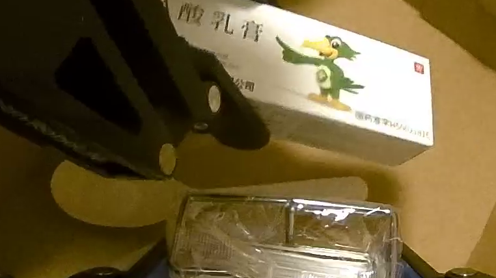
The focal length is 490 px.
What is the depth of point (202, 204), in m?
0.144
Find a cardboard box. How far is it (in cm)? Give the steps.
Pixel: (291, 63)
Edges: (271, 134), (304, 17)
Span in the image = sqrt((304 - 271)^2 + (134 - 17)^2) = 122 px
Physical span ≈ 4.4 cm
Depth = focal length * physical span / span in the image = 490 * 4.4 / 122 = 17.7 cm
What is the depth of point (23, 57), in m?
0.067
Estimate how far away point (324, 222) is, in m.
0.143
